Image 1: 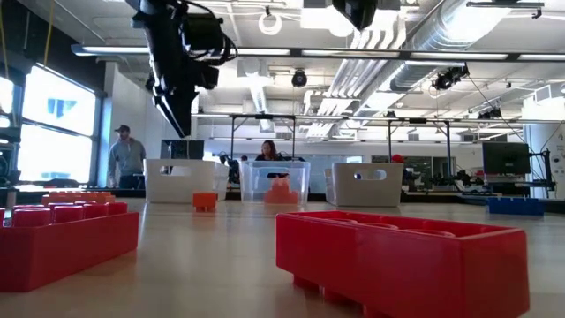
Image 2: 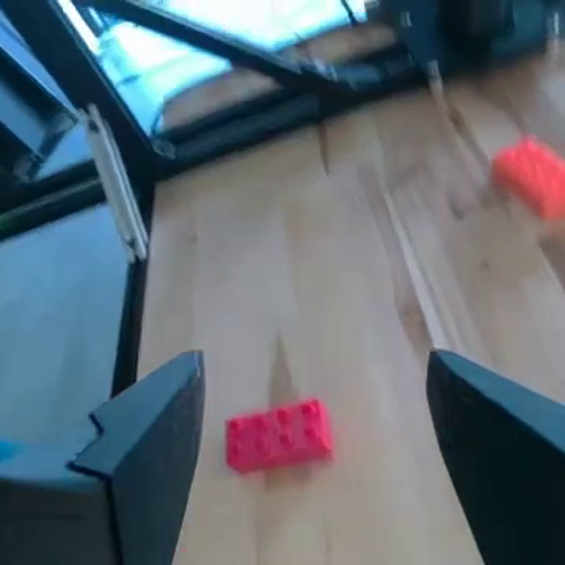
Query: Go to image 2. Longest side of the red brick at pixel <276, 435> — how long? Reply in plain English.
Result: The span of the red brick at pixel <276, 435> along its longest direction is 66 mm.
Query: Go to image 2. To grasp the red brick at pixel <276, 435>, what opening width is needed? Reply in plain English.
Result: To grasp the red brick at pixel <276, 435>, the gripper must open about 36 mm.
